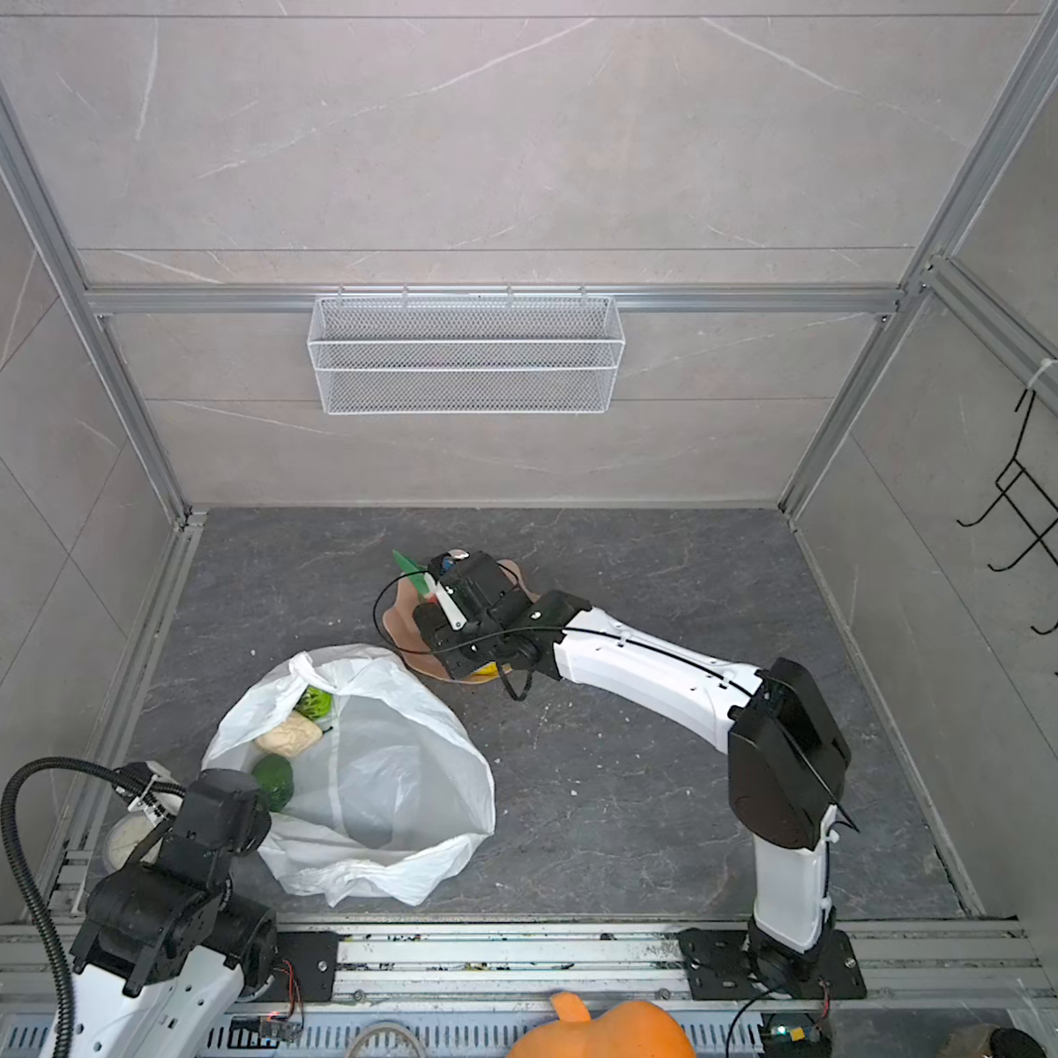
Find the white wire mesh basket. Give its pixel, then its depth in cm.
(481, 363), 89.8 cm
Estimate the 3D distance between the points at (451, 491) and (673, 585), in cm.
44.2
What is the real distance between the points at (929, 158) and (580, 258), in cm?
43.9
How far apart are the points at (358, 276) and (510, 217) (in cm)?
22.6
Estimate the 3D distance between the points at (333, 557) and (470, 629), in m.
0.48
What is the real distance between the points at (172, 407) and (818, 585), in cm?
119.1
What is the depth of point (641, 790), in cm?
88.9
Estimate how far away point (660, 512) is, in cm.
121.5
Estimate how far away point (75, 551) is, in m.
0.94
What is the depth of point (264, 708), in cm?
71.0
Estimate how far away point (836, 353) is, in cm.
101.1
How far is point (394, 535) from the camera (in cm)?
118.5
